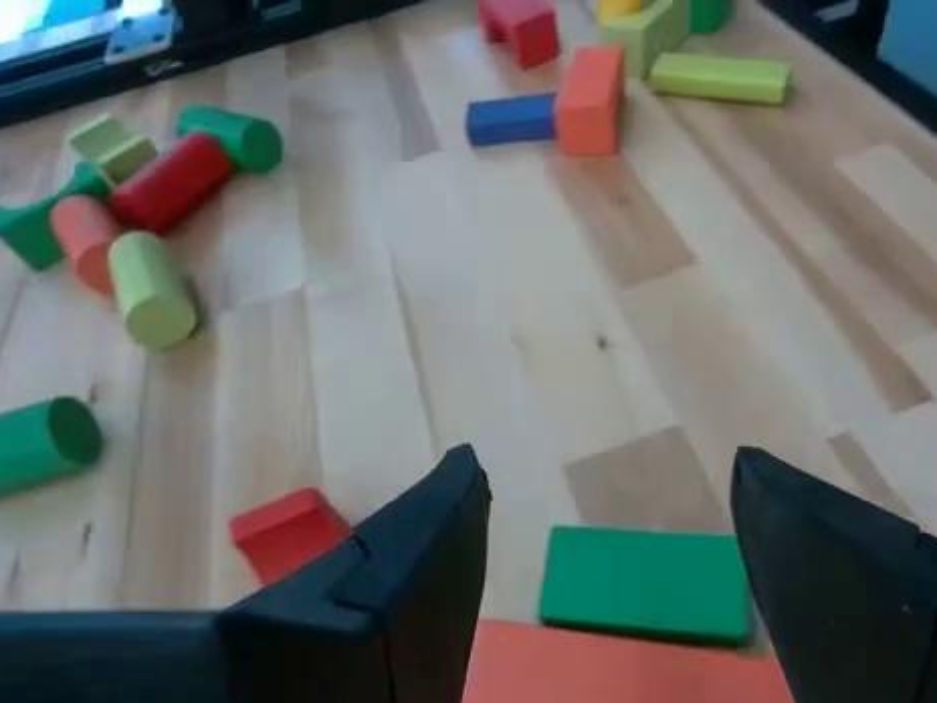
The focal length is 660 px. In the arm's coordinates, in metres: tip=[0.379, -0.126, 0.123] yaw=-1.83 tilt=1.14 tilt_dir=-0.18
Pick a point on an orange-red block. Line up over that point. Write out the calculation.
Orange-red block: at (627, 677)
Spot straight below the gripper: (646, 683)
Offset right in the image ≈ -0.006 m
Offset up in the image ≈ 0.002 m
Image right, in the arm's axes = (cos(yaw), sin(yaw)) = (cos(-1.83), sin(-1.83)) = (-0.256, -0.967)
Image up, in the arm's axes = (-sin(yaw), cos(yaw)) = (0.967, -0.256)
Move = offset right × image right + offset up × image up = -0.006 × (-0.256, -0.967) + 0.002 × (0.967, -0.256) = (0.003, 0.005) m
Target = tip + move = (0.379, -0.126) + (0.003, 0.005) = (0.382, -0.121) m
Distance to move = √(0.003² + 0.005²) = 0.006 m
Lined up already (within 0.02 m)? 0.006 < 0.02, so yes
